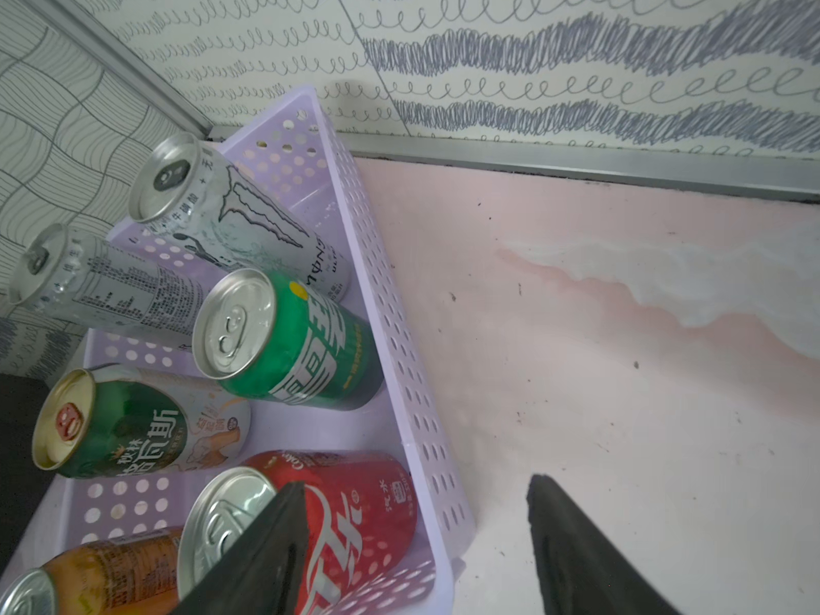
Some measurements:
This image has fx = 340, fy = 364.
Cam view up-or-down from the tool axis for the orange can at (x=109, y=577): Down.
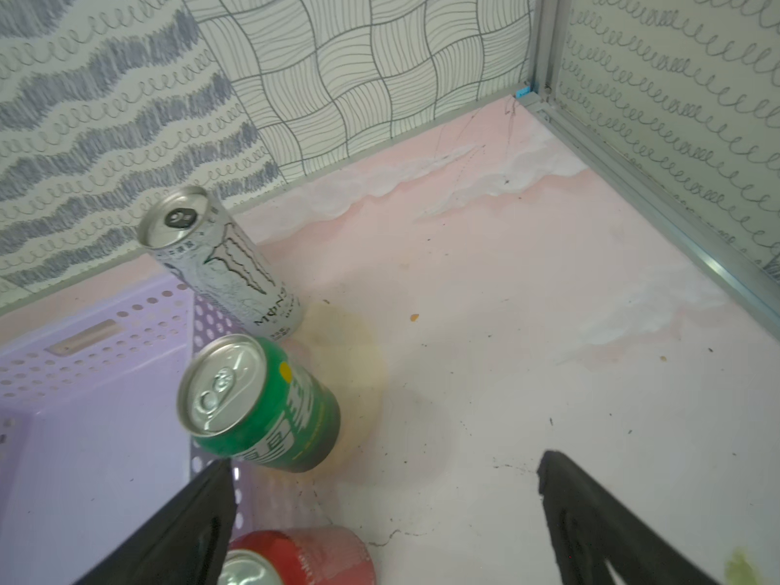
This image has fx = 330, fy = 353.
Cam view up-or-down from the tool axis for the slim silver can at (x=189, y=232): Up.
